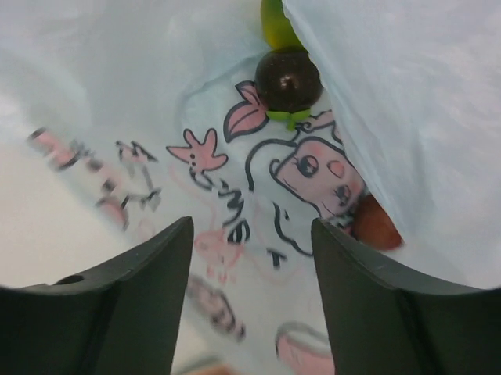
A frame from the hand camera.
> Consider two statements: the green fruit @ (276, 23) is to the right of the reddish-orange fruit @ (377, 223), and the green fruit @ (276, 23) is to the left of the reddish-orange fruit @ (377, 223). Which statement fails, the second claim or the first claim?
the first claim
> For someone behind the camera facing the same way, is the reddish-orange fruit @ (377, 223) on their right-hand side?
yes
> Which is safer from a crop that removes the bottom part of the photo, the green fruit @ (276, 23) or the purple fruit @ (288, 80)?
the green fruit
